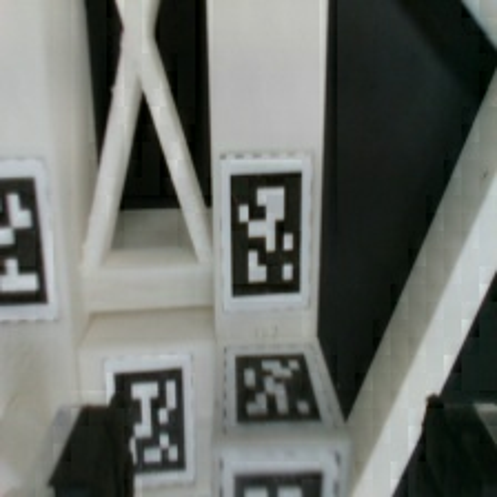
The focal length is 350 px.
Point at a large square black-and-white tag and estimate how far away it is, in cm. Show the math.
Position in the image: (267, 200)
Endpoints: (222, 232), (309, 232)
Size in pixels = 309 − 222 = 87 px
Actual size ≈ 2.4 cm
Depth = focal length × actual size ÷ size in pixels = 350 × 2.4 ÷ 87 = 9.7 cm
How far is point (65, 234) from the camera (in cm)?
9.7
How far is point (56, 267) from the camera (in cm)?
9.6
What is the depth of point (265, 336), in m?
0.103
